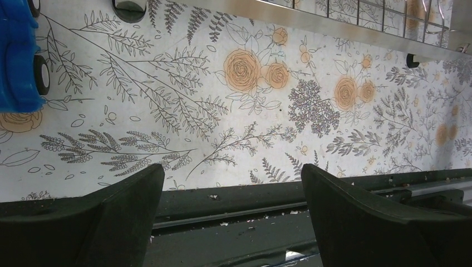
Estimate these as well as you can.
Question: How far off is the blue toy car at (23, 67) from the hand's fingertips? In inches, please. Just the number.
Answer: 5

